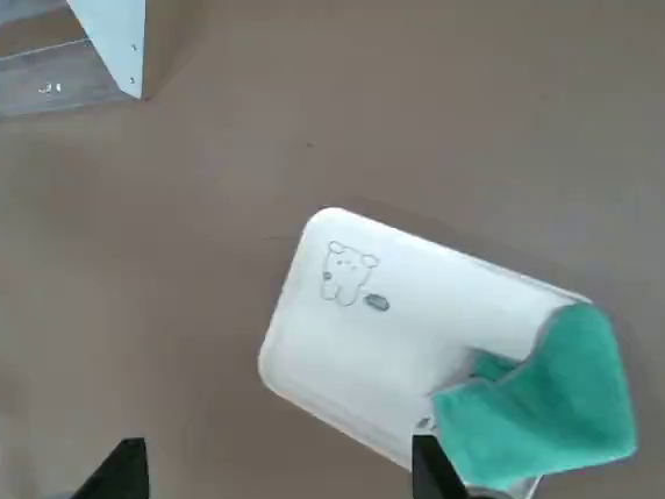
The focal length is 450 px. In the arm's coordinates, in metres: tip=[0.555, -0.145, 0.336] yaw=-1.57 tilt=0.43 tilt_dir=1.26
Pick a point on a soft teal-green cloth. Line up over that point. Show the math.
Soft teal-green cloth: at (553, 412)
Spot straight below the gripper: (432, 337)
Error right in the image: about 0.106 m
Error up in the image: about -0.057 m
Image right, in the arm's axes = (cos(yaw), sin(yaw)) = (cos(-1.57), sin(-1.57)) = (0.001, -1.000)
Image up, in the arm's axes = (-sin(yaw), cos(yaw)) = (1.000, 0.001)
Move = error right * image right + error up * image up = 0.106 * (0.001, -1.000) + (-0.057) * (1.000, 0.001) = (-0.057, -0.106) m
Goal = tip + move = (0.555, -0.145) + (-0.057, -0.106) = (0.498, -0.251) m
Length of the move = sqrt((-0.057)^2 + (-0.106)^2) = 0.120 m
Lined up before the move (within 0.02 m)? 0.120 >= 0.02, so no
